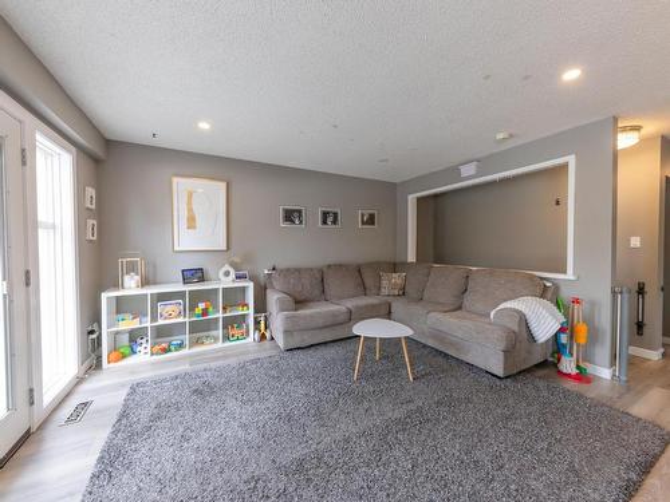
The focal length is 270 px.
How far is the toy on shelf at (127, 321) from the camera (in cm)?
287.9
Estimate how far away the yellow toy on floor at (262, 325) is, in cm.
352.9
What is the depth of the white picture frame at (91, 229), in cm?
278.1
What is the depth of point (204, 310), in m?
3.258
